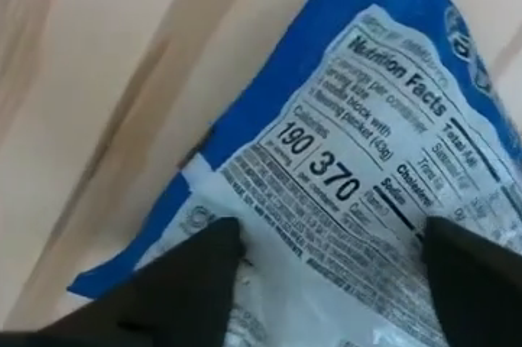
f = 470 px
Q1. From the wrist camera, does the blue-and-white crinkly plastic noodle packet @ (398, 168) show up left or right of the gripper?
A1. right

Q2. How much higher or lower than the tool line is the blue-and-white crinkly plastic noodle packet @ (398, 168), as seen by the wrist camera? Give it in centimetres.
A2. up: 1.9

